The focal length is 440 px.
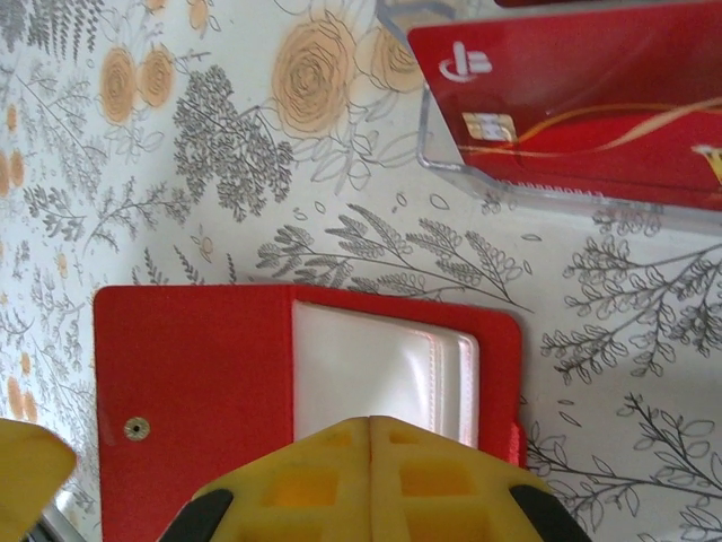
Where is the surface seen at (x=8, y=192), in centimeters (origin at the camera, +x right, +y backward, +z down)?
(-29.7, -36.3, -6.5)

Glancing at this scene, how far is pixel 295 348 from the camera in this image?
0.554ft

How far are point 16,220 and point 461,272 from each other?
0.391 metres

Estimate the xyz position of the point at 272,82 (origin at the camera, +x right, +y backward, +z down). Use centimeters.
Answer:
(-3.6, -17.0, -7.3)

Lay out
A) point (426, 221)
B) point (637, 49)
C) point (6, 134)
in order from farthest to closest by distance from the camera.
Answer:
point (6, 134) > point (426, 221) > point (637, 49)

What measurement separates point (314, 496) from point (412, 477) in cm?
1.7

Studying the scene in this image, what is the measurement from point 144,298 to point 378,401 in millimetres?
90

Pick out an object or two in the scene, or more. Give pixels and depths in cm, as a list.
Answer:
- open card holder (203, 373): 16.0 cm

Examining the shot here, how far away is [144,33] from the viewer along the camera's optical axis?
220 millimetres

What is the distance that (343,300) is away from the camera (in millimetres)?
156

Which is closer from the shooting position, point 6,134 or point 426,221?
point 426,221

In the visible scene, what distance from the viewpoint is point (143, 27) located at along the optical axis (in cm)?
22.0

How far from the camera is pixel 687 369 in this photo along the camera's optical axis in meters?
0.099

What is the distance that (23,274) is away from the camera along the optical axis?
0.361 metres

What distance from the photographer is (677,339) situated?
0.328 feet

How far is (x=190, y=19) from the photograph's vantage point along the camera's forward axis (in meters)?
0.197

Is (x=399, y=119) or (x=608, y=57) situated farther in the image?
(x=399, y=119)

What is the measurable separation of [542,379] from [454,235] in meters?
0.047
